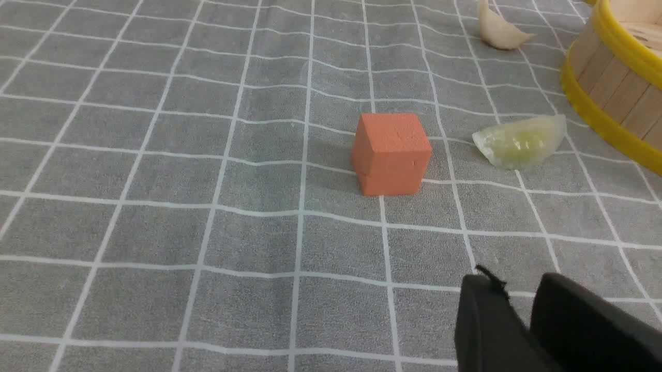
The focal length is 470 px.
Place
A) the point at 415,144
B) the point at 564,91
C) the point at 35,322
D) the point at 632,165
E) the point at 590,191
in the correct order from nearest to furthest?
1. the point at 35,322
2. the point at 415,144
3. the point at 590,191
4. the point at 632,165
5. the point at 564,91

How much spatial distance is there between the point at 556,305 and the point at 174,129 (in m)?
0.249

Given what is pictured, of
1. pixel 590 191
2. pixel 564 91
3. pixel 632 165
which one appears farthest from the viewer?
pixel 564 91

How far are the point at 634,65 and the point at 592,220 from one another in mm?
120

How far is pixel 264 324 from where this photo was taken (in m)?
0.212

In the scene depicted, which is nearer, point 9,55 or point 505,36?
point 9,55

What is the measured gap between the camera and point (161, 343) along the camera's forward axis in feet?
0.655

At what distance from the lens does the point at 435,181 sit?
11.54 inches

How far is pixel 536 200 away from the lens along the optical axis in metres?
0.295

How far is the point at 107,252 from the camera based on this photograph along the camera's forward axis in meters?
0.226

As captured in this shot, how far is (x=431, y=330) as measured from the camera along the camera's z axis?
0.223 m

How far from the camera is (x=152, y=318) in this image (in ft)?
0.677

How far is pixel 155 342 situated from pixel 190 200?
3.19 inches

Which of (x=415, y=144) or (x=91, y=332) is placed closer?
(x=91, y=332)

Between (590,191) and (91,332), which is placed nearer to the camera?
(91,332)

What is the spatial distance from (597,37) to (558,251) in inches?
7.61

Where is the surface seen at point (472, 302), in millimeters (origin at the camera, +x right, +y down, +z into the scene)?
(30, 24, 102)

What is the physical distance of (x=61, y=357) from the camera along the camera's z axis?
0.190m

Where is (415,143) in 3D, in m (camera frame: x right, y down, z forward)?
(0.046, -0.027, 0.263)

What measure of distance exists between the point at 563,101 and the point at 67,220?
1.183 ft

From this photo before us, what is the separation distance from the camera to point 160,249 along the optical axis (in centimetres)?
23.1

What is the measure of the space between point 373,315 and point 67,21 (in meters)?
0.320

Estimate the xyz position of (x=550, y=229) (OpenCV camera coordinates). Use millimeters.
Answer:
(129, 22, 279)
